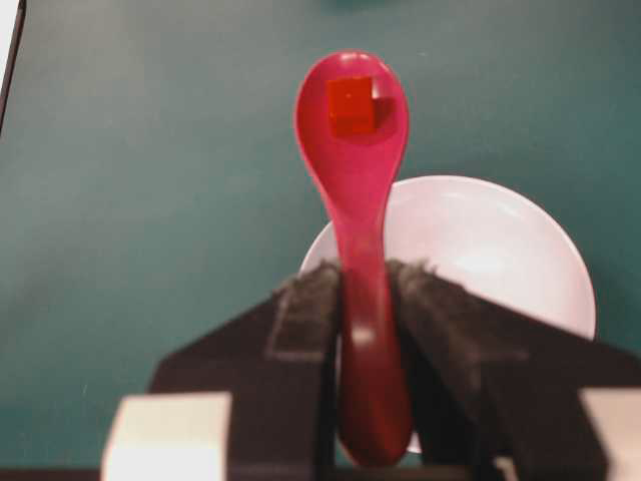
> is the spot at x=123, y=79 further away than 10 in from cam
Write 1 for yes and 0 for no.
1
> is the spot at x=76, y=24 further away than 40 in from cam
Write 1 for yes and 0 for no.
0
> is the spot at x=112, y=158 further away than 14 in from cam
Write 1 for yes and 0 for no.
1
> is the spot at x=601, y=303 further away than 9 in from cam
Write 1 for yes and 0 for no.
1
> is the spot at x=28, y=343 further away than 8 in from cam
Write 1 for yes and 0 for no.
1
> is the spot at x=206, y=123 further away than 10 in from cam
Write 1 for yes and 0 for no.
1
